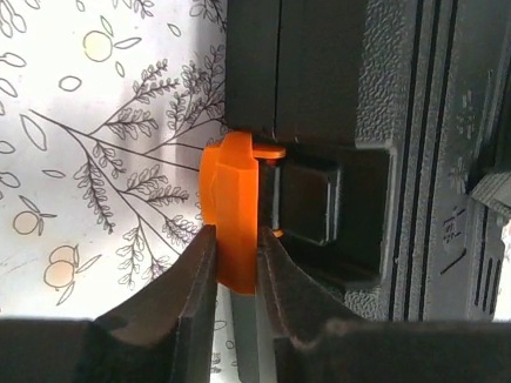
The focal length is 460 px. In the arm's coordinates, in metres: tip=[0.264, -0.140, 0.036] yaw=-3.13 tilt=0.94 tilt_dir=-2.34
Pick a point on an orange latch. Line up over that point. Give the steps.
Orange latch: at (228, 172)
Where the gripper would land: (185, 215)
Error right in the picture ~ -0.012 m, ignoring height (the point only appears right of the landing spot because of the viewpoint)
Error up in the picture ~ 0.025 m
Picture right, in the arm's axes = (cos(yaw), sin(yaw)) = (cos(-3.13), sin(-3.13)) = (-1.000, -0.012)
Picture up, in the arm's axes = (-sin(yaw), cos(yaw)) = (0.012, -1.000)
Move = error right * picture right + error up * picture up = -0.012 * (-1.000, -0.012) + 0.025 * (0.012, -1.000) = (0.012, -0.025) m
Goal = tip + move = (0.264, -0.140) + (0.012, -0.025) = (0.276, -0.165) m
Length of the move = sqrt(0.012**2 + (-0.025)**2) = 0.028 m
Lined up before the move (within 0.02 m)? 0.028 >= 0.02, so no
